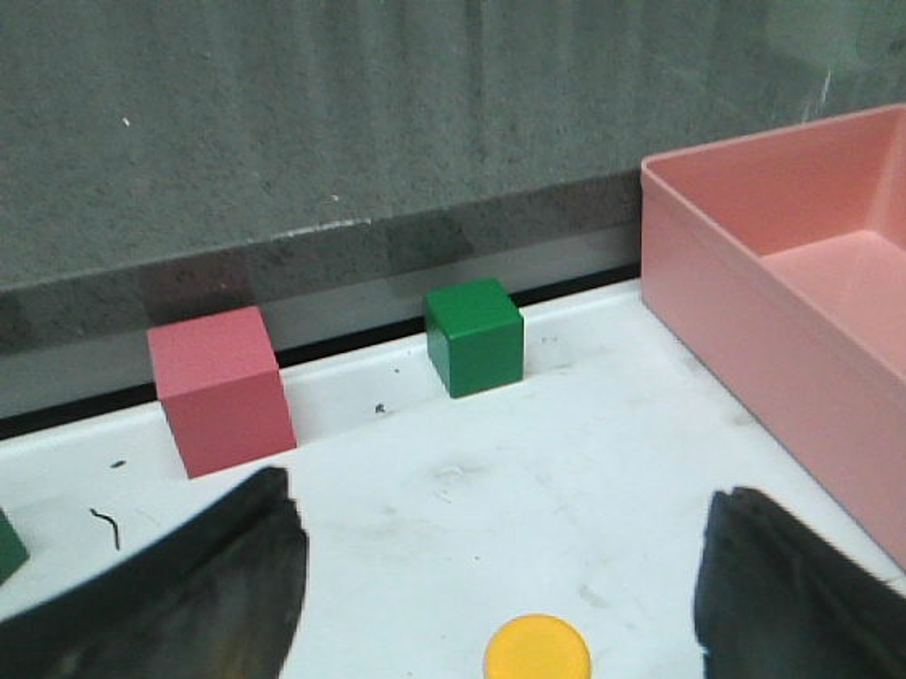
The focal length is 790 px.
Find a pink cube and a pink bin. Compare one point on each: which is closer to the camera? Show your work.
Pink cube: pixel (216, 370), depth: about 41.2 cm
Pink bin: pixel (840, 262), depth: about 60.6 cm
Compare the depths: 41.2 < 60.6
Answer: pink cube
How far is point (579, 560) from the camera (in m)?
0.397
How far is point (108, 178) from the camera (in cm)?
49.7
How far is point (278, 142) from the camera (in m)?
0.542
